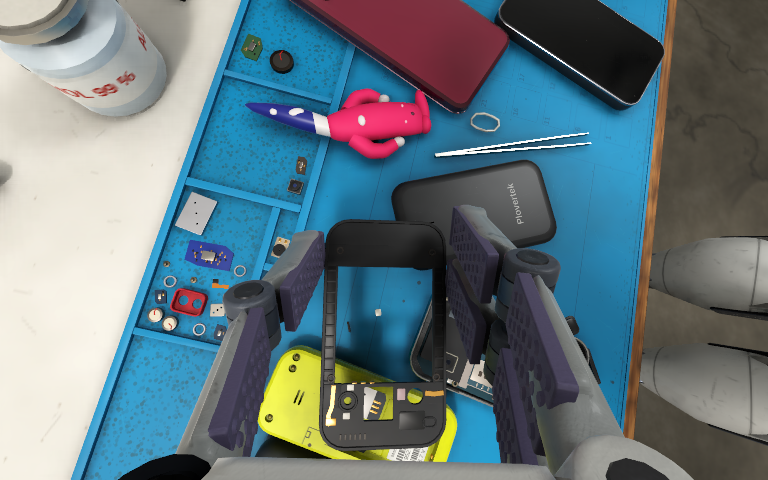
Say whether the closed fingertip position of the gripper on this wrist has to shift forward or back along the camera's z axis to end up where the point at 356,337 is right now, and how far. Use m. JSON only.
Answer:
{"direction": "forward", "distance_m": 0.055}

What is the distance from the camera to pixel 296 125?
0.19 m

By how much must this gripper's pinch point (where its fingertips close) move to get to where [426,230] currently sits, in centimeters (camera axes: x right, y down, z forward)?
(2.0, -1.6, 2.2)

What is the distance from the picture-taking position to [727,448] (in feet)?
3.22

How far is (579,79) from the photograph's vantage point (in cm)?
21.6

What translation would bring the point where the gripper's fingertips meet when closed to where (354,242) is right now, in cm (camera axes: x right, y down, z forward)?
(-1.5, -1.0, 1.8)

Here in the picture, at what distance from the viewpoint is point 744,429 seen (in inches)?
14.61

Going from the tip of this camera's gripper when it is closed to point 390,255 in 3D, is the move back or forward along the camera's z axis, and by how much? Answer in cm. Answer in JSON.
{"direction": "forward", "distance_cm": 1.9}

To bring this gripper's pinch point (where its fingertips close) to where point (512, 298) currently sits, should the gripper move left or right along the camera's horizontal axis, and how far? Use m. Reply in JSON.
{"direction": "right", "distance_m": 0.034}

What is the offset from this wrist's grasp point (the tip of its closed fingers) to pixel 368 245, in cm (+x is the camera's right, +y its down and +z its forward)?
(-0.8, -0.9, 1.8)

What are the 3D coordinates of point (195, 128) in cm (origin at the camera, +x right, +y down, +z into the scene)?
(-11.5, -6.8, 19.0)

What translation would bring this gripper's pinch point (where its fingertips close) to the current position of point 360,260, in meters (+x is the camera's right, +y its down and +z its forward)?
(-0.012, -0.002, 0.017)

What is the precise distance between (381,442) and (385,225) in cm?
9.9

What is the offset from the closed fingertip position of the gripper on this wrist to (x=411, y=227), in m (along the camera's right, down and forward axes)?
(0.012, -0.018, 0.021)

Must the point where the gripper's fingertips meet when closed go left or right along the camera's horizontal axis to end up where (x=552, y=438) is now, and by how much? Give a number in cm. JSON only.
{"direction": "right", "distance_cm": 2.5}

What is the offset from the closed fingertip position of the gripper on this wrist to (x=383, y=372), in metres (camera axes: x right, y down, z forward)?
(-0.001, 0.066, 0.053)

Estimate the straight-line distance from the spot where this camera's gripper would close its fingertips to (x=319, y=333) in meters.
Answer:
0.08

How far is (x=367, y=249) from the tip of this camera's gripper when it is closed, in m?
0.02

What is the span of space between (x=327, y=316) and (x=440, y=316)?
0.05 meters

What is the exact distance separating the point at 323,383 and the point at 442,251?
8.2cm
